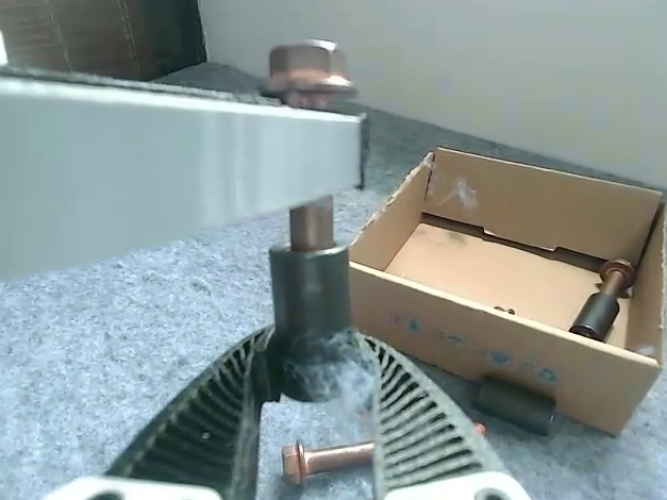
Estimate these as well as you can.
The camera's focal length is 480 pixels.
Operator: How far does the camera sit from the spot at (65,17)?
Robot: 57.6 cm from the camera.
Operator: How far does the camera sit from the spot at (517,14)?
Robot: 42.0 cm from the camera.
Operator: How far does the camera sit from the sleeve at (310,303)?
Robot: 10.2 cm from the camera.
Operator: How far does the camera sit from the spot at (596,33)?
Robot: 38.7 cm from the camera.
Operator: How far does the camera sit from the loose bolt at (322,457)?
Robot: 21.0 cm from the camera.
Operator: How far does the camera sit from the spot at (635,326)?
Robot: 25.9 cm from the camera.
